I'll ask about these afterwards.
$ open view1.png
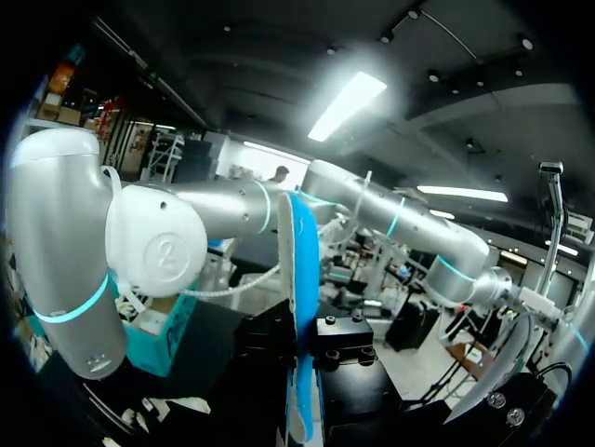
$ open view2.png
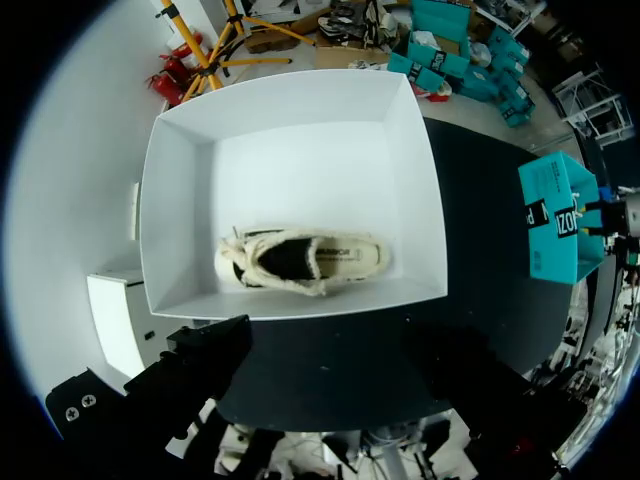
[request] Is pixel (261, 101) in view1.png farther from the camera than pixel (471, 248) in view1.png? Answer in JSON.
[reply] {"estimate": true}
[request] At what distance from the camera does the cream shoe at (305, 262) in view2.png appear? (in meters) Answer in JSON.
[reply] {"estimate_m": 0.28}
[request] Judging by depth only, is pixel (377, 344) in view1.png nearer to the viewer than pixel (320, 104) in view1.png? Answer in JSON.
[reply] {"estimate": true}
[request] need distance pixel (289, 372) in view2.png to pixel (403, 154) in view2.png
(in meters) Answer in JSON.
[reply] {"estimate_m": 0.42}
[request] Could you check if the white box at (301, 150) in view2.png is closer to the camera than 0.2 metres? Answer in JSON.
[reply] {"estimate": false}
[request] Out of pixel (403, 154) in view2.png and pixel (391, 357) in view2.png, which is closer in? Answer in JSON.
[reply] {"estimate": "pixel (403, 154) in view2.png"}
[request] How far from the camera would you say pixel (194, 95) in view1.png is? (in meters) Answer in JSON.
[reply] {"estimate_m": 2.67}
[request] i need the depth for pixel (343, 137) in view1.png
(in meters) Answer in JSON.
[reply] {"estimate_m": 3.81}
